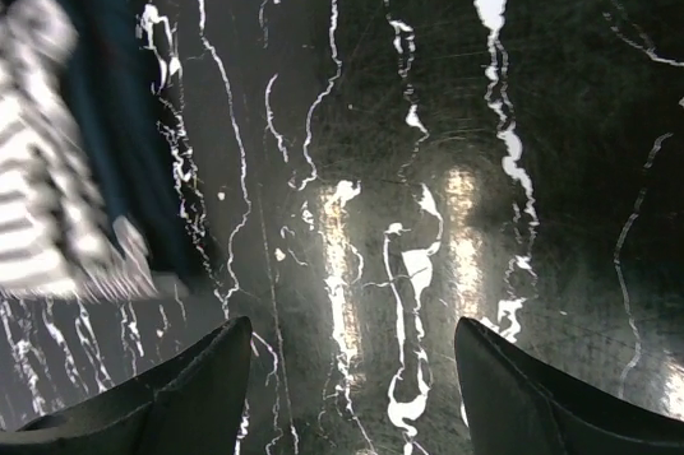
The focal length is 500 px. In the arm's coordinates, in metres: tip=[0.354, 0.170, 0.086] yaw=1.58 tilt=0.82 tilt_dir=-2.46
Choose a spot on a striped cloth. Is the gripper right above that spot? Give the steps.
Striped cloth: at (29, 232)
Spot straight below the gripper: (454, 271)
Error right in the picture ≈ -0.243 m
Error up in the picture ≈ 0.001 m
Picture right, in the arm's axes = (cos(yaw), sin(yaw)) = (cos(1.58), sin(1.58)) = (-0.009, 1.000)
Picture up, in the arm's axes = (-sin(yaw), cos(yaw)) = (-1.000, -0.009)
Move = error right × picture right + error up × picture up = -0.243 × (-0.009, 1.000) + 0.001 × (-1.000, -0.009) = (0.001, -0.243) m
New position = tip + move = (0.354, 0.170) + (0.001, -0.243) = (0.355, -0.073) m
Length of the move = √(0.001² + (-0.243)²) = 0.243 m
Lined up (within 0.02 m)? 0.243 ≥ 0.02, so no
